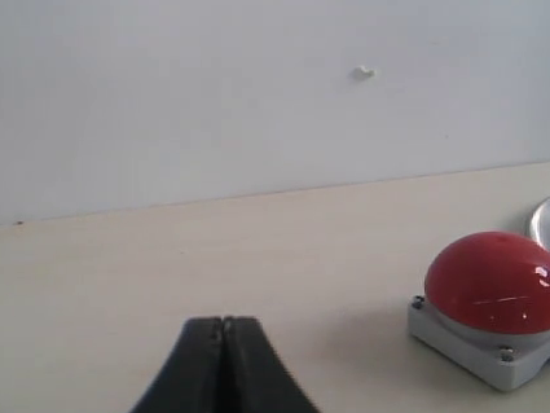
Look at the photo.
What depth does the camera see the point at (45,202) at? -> 68.8 centimeters
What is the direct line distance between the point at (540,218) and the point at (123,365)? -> 38.6 centimeters
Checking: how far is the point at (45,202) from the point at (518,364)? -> 49.9 centimeters
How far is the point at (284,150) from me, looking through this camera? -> 68.8 centimeters
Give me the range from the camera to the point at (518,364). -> 40.6 centimeters
